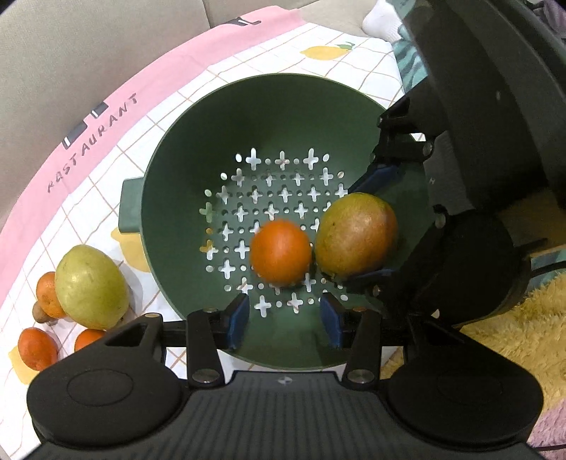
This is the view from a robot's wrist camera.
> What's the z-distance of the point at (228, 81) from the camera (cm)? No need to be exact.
~28 centimeters
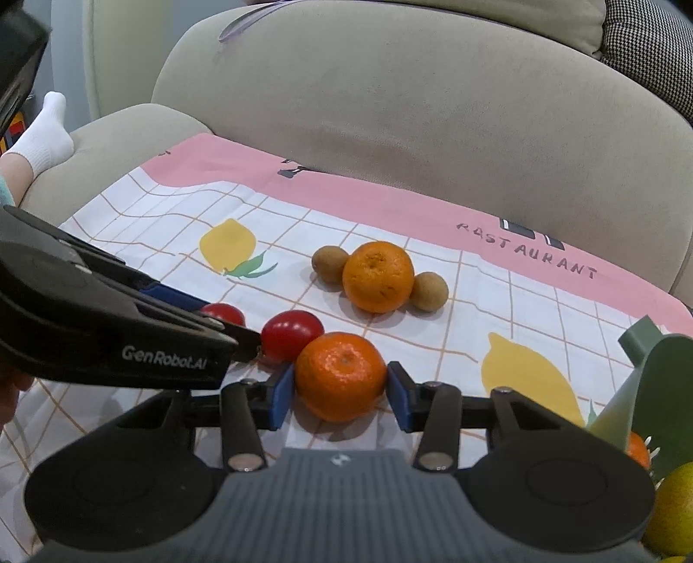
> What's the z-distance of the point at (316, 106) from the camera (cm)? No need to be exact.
~39 centimeters
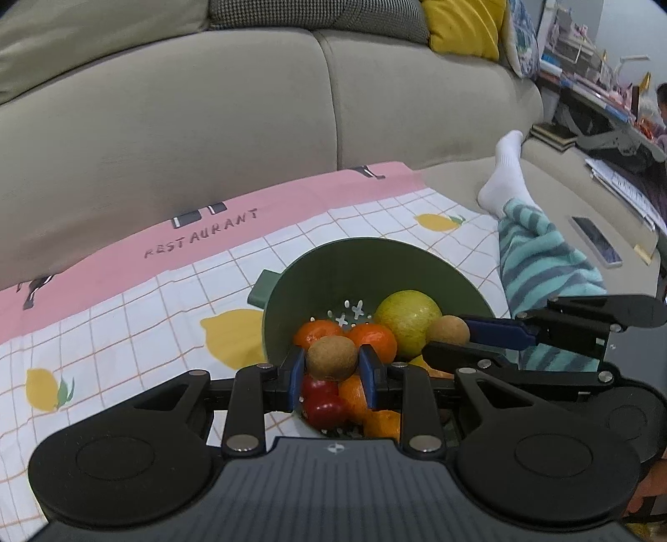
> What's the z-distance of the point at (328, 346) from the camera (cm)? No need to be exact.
~15 centimeters
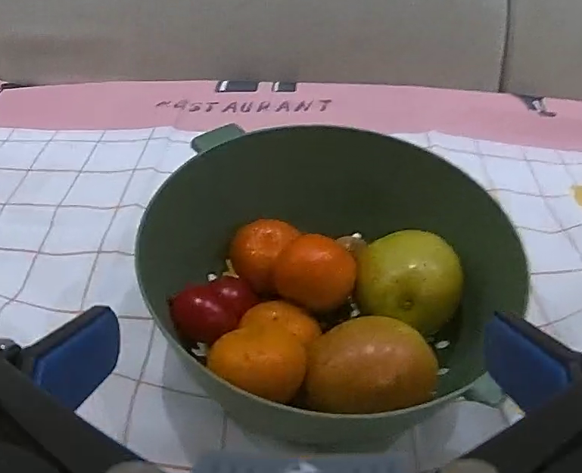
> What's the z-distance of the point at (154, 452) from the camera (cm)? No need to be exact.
~27 centimeters
